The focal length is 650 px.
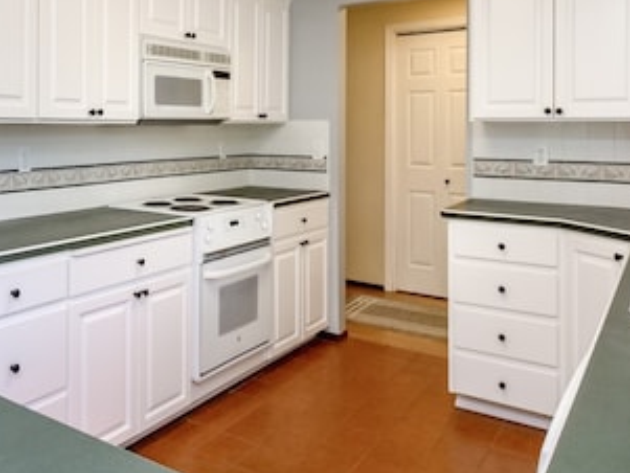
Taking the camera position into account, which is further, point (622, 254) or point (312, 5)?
point (312, 5)

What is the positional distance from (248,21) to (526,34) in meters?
1.52

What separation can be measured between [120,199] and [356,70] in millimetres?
2810

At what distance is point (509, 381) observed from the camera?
130 inches

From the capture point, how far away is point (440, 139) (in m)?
5.26

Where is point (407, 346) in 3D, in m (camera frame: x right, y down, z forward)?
(0.54, 0.66, 4.34)

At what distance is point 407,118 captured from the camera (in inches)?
211

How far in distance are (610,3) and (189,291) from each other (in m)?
2.36

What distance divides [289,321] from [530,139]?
165cm

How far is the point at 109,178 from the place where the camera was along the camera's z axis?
10.8 feet

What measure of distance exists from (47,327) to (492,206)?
227cm

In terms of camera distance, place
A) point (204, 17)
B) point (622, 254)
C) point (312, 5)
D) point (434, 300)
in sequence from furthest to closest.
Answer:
point (434, 300), point (312, 5), point (204, 17), point (622, 254)

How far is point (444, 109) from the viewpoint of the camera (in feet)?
17.1

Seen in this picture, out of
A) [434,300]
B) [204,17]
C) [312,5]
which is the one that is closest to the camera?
[204,17]

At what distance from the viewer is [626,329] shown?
1.51 meters

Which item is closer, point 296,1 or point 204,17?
point 204,17

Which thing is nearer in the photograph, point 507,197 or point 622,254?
point 622,254

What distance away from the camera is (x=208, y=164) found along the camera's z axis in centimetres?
409

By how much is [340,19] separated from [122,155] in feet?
5.68

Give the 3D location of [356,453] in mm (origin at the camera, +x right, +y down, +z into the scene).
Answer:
(147, 890, 2919)

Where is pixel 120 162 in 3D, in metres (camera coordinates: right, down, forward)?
(-1.05, -0.40, 3.36)

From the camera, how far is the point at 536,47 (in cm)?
334

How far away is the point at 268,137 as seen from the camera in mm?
4441
